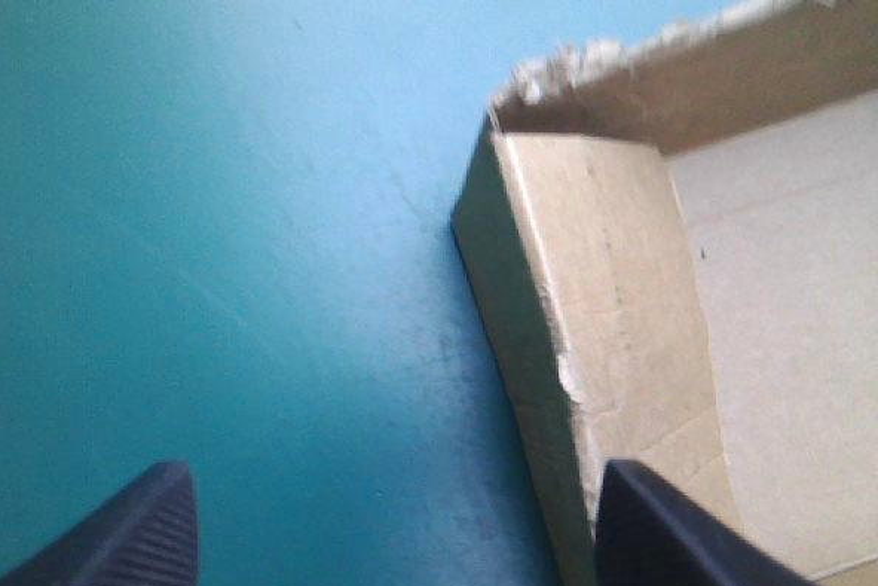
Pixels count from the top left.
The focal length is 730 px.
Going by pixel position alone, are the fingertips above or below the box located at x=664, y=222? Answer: below
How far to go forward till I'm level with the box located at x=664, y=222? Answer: 17.1 cm
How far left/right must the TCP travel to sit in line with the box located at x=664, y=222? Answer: right: 10.1 cm
